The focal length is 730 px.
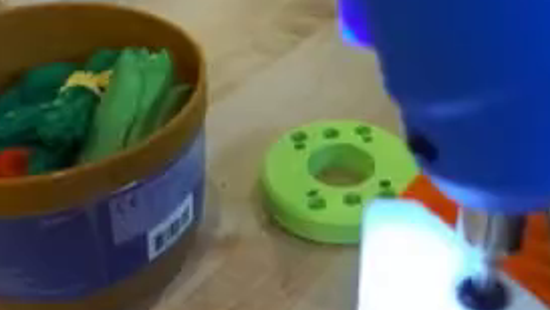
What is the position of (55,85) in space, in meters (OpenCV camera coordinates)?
(-0.105, -0.035, 0.380)

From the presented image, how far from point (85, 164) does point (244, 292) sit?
11.5cm

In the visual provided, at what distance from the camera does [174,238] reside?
354 mm

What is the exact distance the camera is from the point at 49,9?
393mm

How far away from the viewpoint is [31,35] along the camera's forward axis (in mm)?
396

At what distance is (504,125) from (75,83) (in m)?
0.289

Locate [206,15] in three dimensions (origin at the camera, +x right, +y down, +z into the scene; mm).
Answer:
(-52, -110, 585)

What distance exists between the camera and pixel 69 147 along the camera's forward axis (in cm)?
33.2

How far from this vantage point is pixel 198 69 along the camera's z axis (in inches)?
13.96

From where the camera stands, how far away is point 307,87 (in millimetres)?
507

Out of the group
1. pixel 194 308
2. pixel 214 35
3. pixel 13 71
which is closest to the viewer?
pixel 194 308

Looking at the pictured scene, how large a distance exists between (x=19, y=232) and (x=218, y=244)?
11.7cm

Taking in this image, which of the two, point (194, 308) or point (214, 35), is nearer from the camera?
point (194, 308)

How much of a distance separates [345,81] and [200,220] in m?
0.175

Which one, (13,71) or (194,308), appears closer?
(194,308)

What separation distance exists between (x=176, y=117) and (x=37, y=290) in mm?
92

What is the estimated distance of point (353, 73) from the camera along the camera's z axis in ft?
1.705

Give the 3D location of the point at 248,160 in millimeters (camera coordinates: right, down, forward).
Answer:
(-14, 3, 449)

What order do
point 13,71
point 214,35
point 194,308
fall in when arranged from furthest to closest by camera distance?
point 214,35 → point 13,71 → point 194,308

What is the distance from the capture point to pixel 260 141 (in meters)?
0.463

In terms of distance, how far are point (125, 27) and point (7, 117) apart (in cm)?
8.5

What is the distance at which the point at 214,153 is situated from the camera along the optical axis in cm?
45.5

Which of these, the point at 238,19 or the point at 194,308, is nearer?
the point at 194,308
